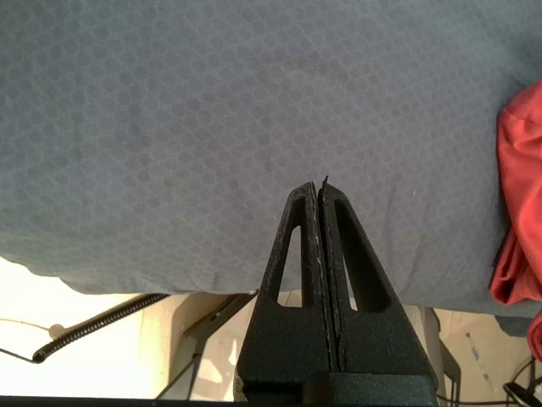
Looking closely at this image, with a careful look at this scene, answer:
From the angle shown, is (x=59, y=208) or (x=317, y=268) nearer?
(x=317, y=268)

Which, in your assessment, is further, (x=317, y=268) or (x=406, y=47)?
(x=406, y=47)

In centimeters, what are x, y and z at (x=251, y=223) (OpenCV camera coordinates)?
(-1.2, 1.2, 23.3)

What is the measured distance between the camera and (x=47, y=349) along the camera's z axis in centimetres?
62.5

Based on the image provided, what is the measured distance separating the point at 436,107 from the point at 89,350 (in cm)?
67.7

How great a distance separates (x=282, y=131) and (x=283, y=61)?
0.04 m

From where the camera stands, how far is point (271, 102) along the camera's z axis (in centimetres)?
22.5

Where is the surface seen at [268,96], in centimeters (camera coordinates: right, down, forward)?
(-0.2, -6.4, 22.4)

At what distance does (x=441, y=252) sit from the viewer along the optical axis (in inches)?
10.46

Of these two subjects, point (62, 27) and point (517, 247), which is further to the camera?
point (517, 247)

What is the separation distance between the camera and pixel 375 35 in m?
0.24

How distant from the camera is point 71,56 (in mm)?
193

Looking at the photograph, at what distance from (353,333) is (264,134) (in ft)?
0.54

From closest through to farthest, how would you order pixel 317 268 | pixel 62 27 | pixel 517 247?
pixel 317 268 → pixel 62 27 → pixel 517 247

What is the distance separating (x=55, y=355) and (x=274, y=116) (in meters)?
0.64

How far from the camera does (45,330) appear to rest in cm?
62.3

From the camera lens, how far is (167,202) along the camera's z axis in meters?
0.21

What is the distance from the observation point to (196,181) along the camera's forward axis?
0.707 feet

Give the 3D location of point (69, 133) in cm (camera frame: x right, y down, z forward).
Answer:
(-10.4, -3.6, 19.4)

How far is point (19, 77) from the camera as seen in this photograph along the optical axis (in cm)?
19.1

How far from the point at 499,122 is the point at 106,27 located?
25.2 centimetres

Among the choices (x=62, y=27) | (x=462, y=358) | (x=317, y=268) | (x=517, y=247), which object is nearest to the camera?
(x=317, y=268)
